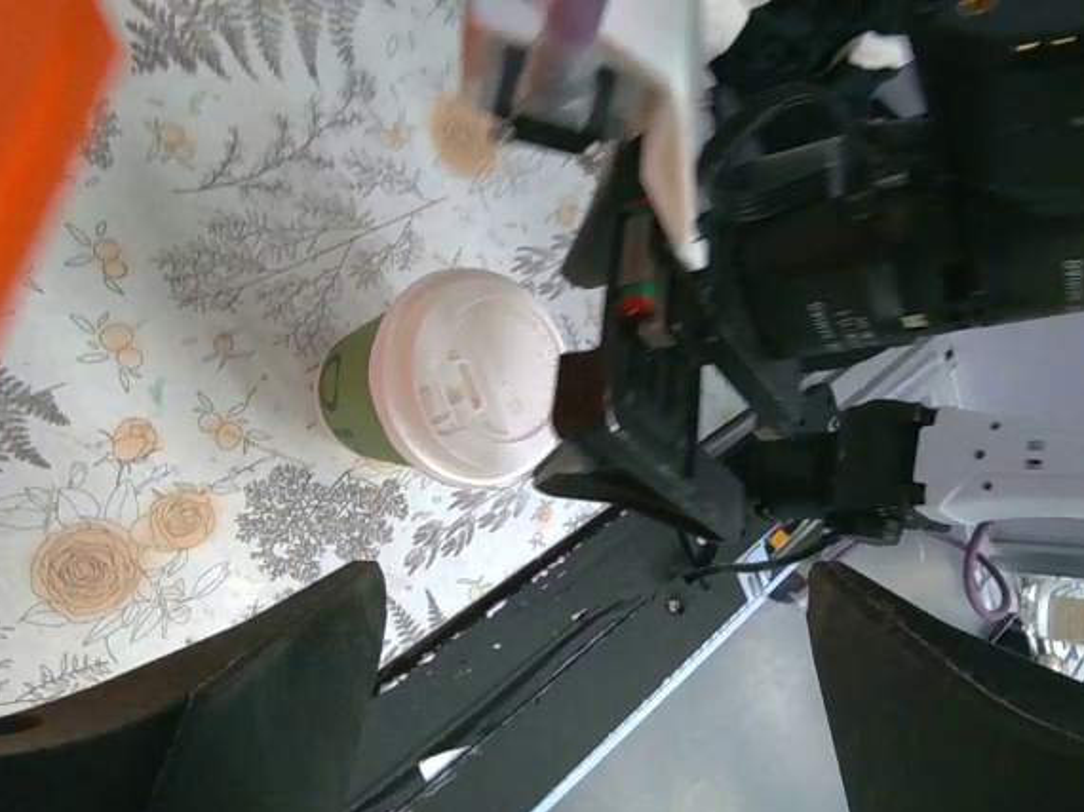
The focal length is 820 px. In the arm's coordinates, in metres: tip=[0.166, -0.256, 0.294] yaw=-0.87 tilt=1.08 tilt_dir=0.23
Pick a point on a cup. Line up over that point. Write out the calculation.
Cup: pixel (438, 379)
Where the gripper would land: (189, 520)
Error right in the picture ≈ 0.058 m
Error up in the picture ≈ 0.056 m
Picture right, in the arm's axes = (cos(yaw), sin(yaw)) = (cos(-0.87), sin(-0.87)) = (0.645, -0.764)
Picture up, in the arm's axes = (-sin(yaw), cos(yaw)) = (0.764, 0.645)
Move = error right · picture right + error up · picture up = 0.058 · (0.645, -0.764) + 0.056 · (0.764, 0.645) = (0.080, -0.008) m
Target = tip + move = (0.166, -0.256) + (0.080, -0.008) = (0.246, -0.264) m
Length of the move = √(0.080² + (-0.008)²) = 0.080 m
Lined up to begin with (within 0.02 m)? 0.080 ≥ 0.02, so no
